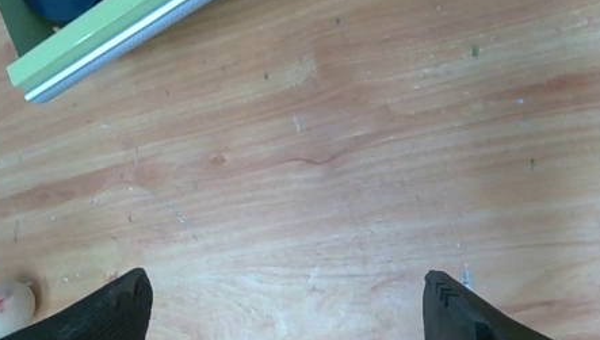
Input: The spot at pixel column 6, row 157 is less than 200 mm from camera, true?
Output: no
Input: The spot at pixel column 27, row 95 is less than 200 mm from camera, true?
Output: no
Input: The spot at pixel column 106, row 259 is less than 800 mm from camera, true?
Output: yes
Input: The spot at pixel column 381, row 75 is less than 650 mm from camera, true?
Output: yes
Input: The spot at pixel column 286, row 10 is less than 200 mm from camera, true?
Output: no
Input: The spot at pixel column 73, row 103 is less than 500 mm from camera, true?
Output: yes
